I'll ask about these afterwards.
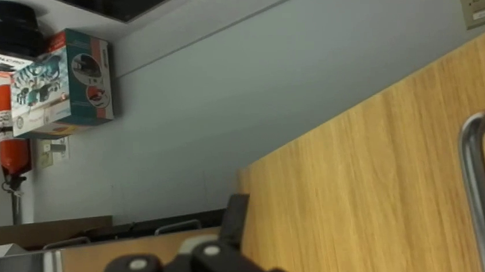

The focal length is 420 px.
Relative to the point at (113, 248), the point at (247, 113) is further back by 629 mm.
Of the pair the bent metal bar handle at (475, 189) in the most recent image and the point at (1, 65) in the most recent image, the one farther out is the point at (1, 65) in the most recent image.
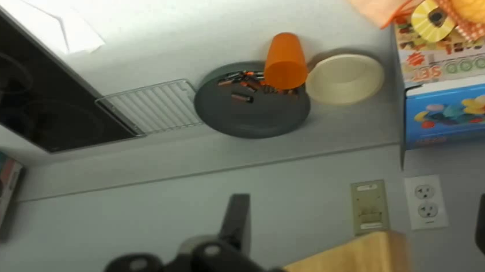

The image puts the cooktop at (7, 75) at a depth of 946 mm.
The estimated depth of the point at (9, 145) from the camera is 1215 mm.
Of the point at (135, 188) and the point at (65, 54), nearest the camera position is the point at (65, 54).
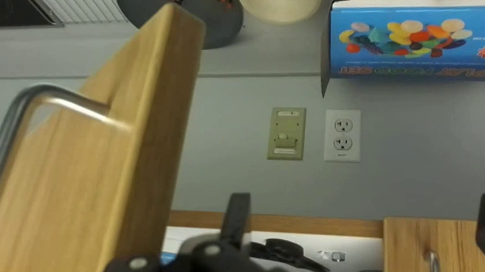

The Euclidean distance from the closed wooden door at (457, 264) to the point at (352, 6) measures 398 mm.
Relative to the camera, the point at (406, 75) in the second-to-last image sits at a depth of 660 mm.
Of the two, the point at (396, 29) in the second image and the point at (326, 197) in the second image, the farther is the point at (326, 197) in the second image.
